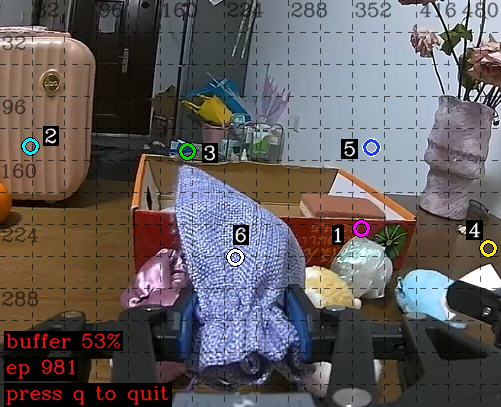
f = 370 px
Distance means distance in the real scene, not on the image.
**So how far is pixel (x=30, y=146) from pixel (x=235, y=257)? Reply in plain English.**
Looks like 16.6 inches.

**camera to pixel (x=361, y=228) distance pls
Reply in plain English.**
15.6 inches or so.

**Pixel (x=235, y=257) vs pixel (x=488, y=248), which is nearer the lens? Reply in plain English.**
Pixel (x=235, y=257) is the nearer one.

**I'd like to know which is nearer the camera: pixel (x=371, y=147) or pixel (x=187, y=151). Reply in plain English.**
Pixel (x=371, y=147).

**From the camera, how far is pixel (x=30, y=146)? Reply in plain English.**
Pixel (x=30, y=146) sits about 17.0 inches away.

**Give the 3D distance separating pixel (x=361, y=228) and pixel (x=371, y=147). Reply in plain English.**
Around 40.2 inches.

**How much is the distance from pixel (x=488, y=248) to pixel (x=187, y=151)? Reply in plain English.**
Looks like 99.4 inches.

